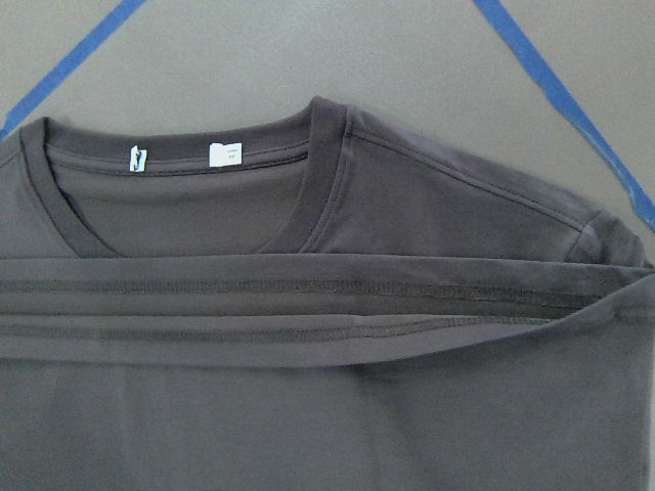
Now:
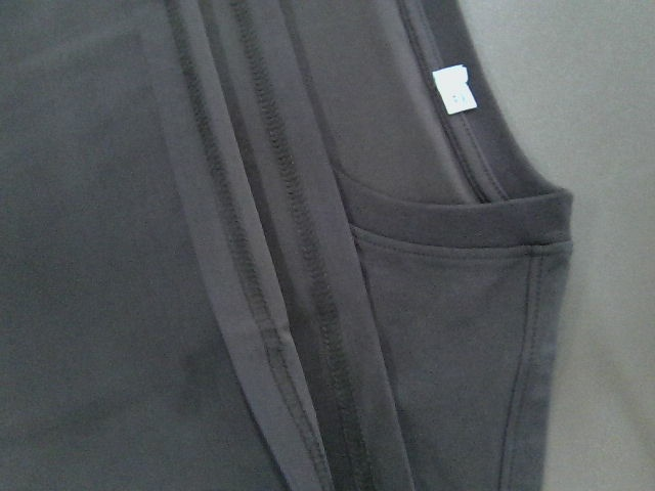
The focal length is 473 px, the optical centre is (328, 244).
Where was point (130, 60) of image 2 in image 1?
out of view
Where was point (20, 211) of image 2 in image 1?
out of view
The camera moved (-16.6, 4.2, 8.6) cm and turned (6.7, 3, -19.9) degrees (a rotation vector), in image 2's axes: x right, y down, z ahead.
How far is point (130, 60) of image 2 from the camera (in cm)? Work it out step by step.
Same point in image 1: out of view, so can't triangulate
Depth by eye ≈ 20.7 cm
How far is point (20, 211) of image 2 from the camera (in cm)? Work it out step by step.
Same point in image 1: out of view, so can't triangulate
Depth by eye ≈ 20.7 cm
